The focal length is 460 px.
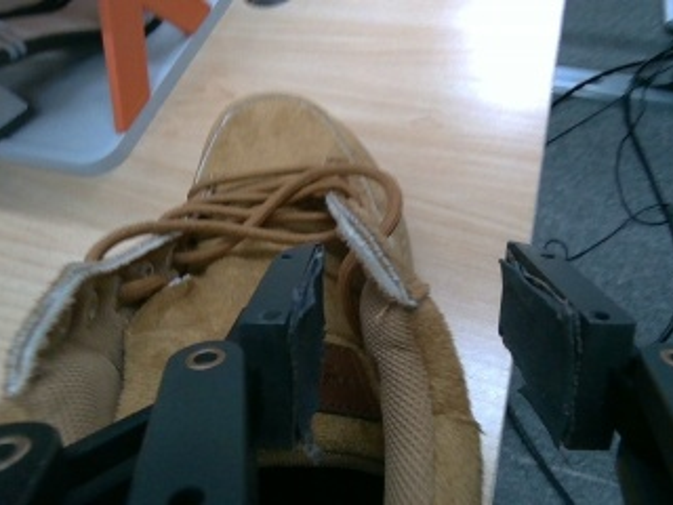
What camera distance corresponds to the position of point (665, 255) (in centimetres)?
88.0

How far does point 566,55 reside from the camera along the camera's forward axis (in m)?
1.187

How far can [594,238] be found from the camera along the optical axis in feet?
3.022

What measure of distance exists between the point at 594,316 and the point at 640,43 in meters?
1.474

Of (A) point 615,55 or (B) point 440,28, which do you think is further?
(A) point 615,55

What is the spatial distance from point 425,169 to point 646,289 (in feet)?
2.632

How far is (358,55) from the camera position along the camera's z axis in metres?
0.352

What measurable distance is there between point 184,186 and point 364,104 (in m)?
0.137

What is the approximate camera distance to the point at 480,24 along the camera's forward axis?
0.354 metres

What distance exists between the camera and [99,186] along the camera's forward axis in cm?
31.8

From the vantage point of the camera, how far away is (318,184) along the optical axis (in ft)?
0.651

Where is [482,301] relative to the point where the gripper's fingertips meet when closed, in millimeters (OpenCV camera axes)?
(61, 18, 130)

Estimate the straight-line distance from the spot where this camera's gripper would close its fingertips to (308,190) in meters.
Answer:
0.096

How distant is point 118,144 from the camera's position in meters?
0.320

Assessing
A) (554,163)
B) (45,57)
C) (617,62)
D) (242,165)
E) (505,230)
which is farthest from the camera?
(617,62)

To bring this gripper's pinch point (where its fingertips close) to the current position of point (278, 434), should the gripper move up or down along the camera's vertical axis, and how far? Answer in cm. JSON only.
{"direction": "down", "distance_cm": 2.2}

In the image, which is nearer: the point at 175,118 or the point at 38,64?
the point at 175,118

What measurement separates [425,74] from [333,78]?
69mm

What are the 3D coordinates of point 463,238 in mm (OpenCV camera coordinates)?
(74, -8, 261)

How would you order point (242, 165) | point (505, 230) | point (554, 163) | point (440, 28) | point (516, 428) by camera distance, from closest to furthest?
1. point (242, 165)
2. point (505, 230)
3. point (440, 28)
4. point (516, 428)
5. point (554, 163)

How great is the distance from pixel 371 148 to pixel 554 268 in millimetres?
231

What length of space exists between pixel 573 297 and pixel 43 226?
12.83 inches

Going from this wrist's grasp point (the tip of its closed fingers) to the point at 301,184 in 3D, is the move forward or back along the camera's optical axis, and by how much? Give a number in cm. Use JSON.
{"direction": "forward", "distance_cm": 8.6}

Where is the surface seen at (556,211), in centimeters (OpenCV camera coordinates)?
(48.2, -9.0, 96.4)

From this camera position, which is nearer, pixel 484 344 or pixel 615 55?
pixel 484 344

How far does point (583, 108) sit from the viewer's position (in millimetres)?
1088

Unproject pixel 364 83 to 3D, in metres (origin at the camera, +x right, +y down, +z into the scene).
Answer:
(0.022, -0.125, 0.337)
